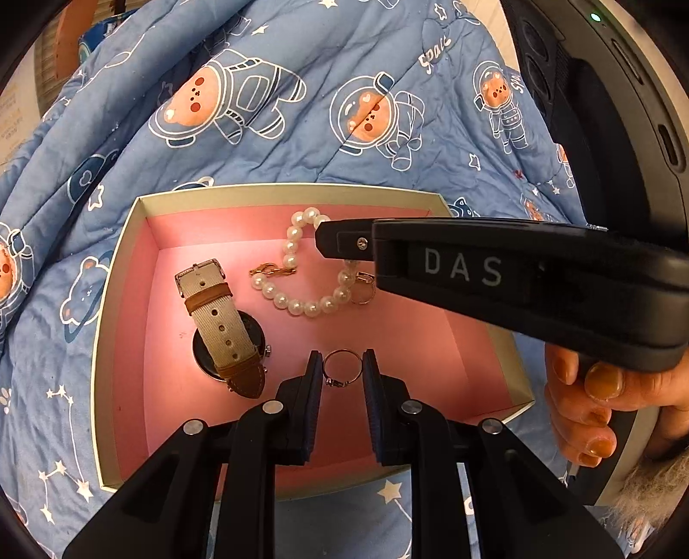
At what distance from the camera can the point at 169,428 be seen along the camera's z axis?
0.328ft

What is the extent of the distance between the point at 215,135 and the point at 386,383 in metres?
0.19

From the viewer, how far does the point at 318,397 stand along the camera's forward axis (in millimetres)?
101

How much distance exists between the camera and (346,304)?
164mm

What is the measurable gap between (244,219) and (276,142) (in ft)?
0.25

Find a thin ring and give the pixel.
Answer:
[342,373]

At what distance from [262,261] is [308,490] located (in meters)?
0.13

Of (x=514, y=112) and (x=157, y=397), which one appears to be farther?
(x=514, y=112)

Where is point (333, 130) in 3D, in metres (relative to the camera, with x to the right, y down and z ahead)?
(-0.008, -0.131, 0.189)

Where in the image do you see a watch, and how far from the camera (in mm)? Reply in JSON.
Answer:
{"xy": [224, 327], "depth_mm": 86}

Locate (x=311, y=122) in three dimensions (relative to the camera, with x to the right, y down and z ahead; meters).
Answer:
(-0.026, -0.134, 0.180)

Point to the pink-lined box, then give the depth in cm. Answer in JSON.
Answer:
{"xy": [123, 275], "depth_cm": 9.8}

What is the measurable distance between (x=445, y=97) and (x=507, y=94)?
0.10 metres

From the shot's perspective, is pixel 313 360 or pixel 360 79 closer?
pixel 313 360

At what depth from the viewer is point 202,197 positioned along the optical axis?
0.421 feet

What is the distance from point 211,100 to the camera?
0.414 feet

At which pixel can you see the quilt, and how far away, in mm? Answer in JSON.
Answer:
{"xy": [267, 142], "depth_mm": 174}

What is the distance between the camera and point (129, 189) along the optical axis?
0.434 ft

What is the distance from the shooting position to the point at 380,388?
0.09 m

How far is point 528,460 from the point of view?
0.05m

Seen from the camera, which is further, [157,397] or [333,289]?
[333,289]
